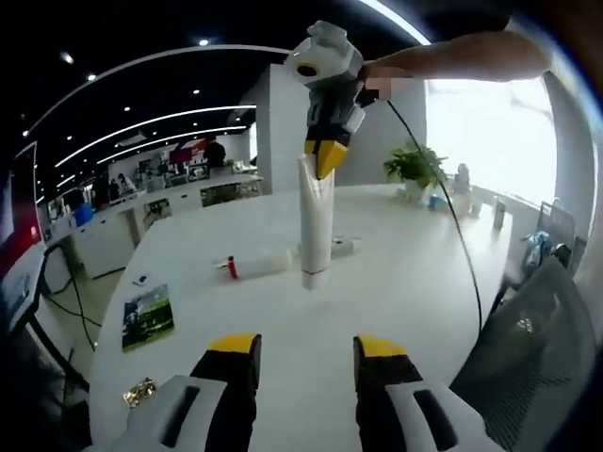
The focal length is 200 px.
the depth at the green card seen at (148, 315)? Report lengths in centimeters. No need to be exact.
about 26 centimeters
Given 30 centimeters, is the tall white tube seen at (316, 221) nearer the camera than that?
yes
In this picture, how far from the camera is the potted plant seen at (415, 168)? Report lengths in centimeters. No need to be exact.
about 89 centimeters
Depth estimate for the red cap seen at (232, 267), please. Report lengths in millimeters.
about 370 millimeters
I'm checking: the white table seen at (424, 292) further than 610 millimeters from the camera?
no
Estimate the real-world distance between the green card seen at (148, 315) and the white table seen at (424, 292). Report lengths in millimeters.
about 519 millimeters
